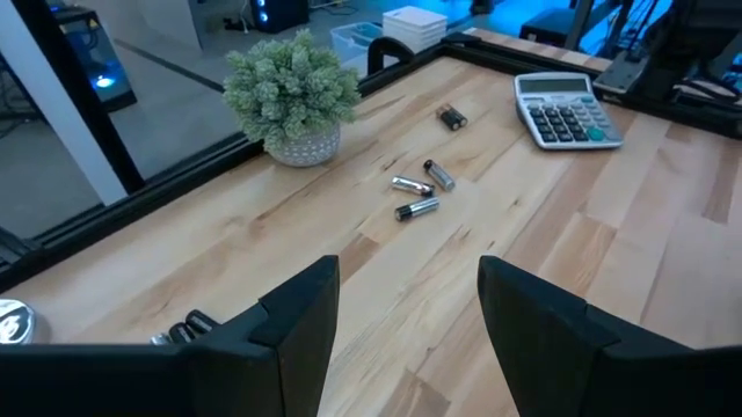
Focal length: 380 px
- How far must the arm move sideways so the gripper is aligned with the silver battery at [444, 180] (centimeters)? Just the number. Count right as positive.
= 7.1
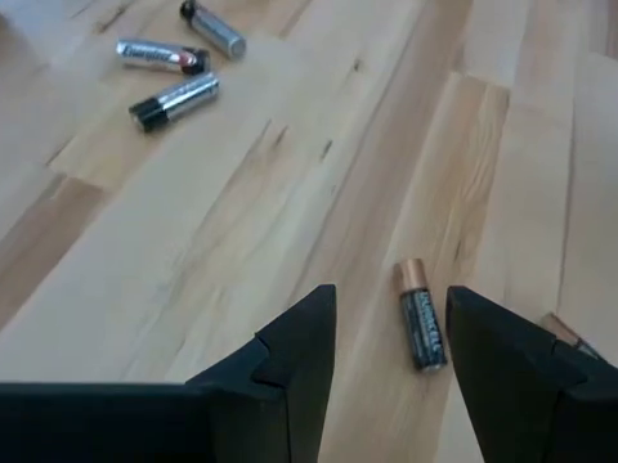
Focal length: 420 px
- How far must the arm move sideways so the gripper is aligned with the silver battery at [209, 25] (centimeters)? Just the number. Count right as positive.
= -10.1
